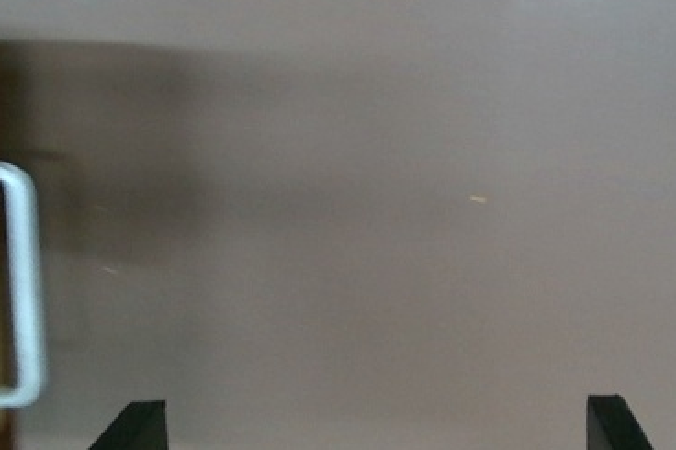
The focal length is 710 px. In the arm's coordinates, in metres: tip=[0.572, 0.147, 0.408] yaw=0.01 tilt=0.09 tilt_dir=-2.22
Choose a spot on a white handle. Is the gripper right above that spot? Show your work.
White handle: at (13, 180)
Spot straight below the gripper: (435, 129)
Offset right in the image ≈ -0.263 m
Offset up in the image ≈ -0.009 m
Image right, in the arm's axes = (cos(yaw), sin(yaw)) = (cos(0.01), sin(0.01)) = (1.000, 0.010)
Image up, in the arm's axes = (-sin(yaw), cos(yaw)) = (-0.010, 1.000)
Move = offset right × image right + offset up × image up = -0.263 × (1.000, 0.010) + (-0.009) × (-0.010, 1.000) = (-0.263, -0.012) m
Target = tip + move = (0.572, 0.147) + (-0.263, -0.012) = (0.309, 0.135) m
Distance to move = √((-0.263)² + (-0.012)²) = 0.263 m
Lined up (within 0.02 m)? 0.263 ≥ 0.02, so no
